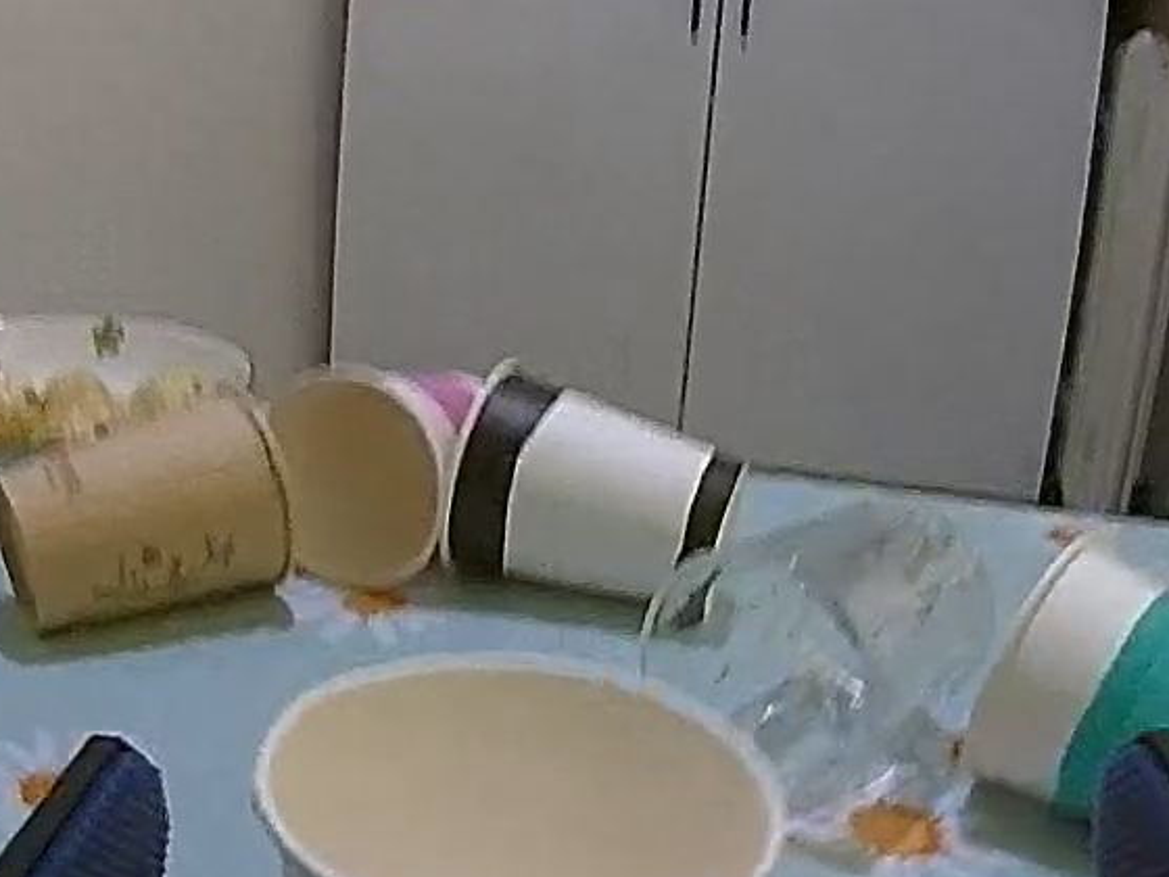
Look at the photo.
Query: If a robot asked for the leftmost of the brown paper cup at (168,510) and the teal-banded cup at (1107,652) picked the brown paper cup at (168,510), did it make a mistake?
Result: no
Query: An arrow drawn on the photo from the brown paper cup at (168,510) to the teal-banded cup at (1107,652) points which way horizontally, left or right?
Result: right
